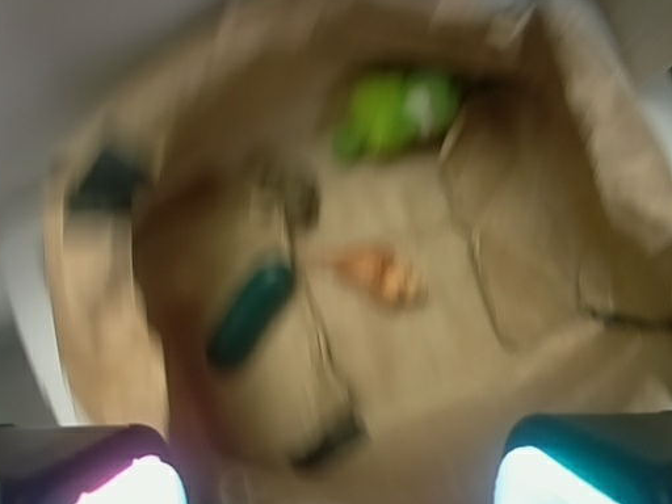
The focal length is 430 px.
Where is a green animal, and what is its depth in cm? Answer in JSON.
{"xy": [389, 109], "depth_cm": 22.5}
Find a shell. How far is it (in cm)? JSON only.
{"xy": [378, 274], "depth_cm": 23.5}
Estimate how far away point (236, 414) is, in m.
0.25
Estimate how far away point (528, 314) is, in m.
0.26
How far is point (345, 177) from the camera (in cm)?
26.1
